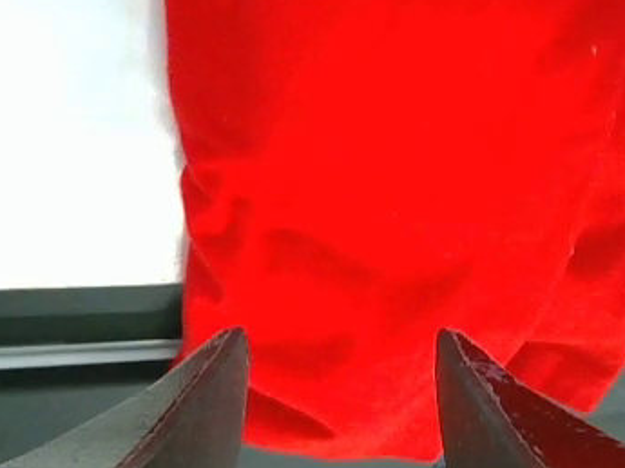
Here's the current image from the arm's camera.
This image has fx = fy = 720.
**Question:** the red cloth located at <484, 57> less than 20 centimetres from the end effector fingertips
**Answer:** Yep.

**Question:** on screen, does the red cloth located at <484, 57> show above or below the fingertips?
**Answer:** Above.

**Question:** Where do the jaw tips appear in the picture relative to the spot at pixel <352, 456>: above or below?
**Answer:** Above.

